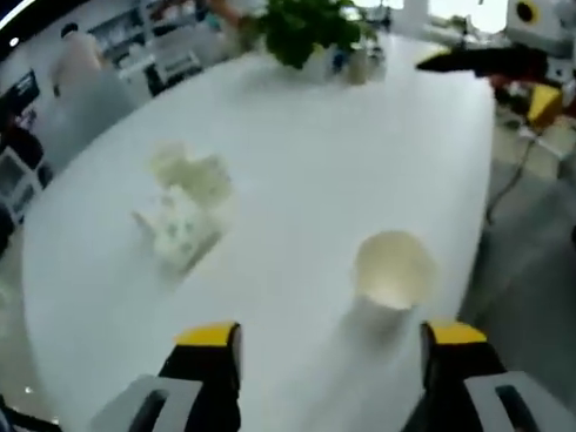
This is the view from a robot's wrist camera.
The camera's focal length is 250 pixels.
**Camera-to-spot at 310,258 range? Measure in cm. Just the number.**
31.1

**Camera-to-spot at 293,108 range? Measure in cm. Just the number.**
59.3

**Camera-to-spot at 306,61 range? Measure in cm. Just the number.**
66.1

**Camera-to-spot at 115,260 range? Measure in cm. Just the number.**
35.5

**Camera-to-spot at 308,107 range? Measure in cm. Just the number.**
58.8

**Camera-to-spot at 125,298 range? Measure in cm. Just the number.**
30.5

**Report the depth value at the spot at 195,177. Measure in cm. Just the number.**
36.5

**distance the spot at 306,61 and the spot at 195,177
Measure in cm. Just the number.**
54.1

